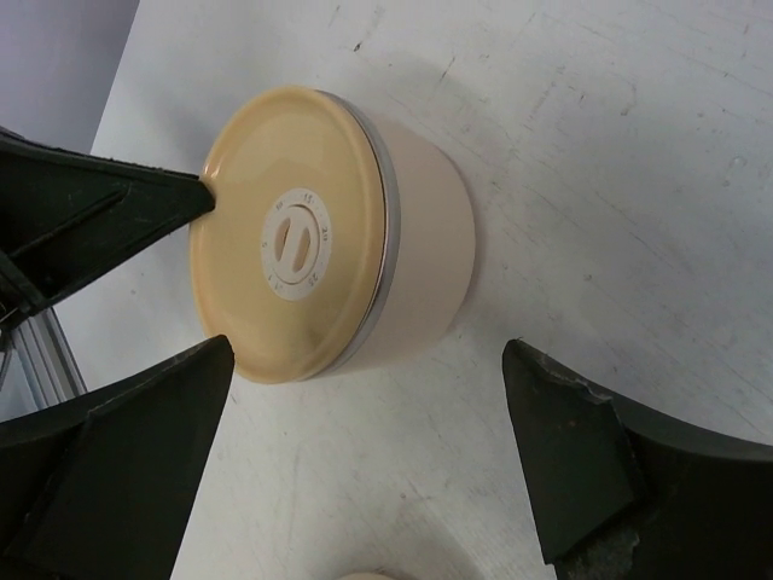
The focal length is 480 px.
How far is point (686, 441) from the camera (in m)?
0.07
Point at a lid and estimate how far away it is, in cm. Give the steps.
Location: (285, 253)
Edge pixels: (264, 382), (310, 90)
Size in pixels = sqrt((310 - 264)^2 + (382 - 90)^2) = 296 px
Real size: about 11.1 cm
Depth = focal length * real size / size in pixels = 480 * 11.1 / 296 = 18.0 cm
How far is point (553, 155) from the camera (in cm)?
19.0
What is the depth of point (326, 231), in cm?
16.5
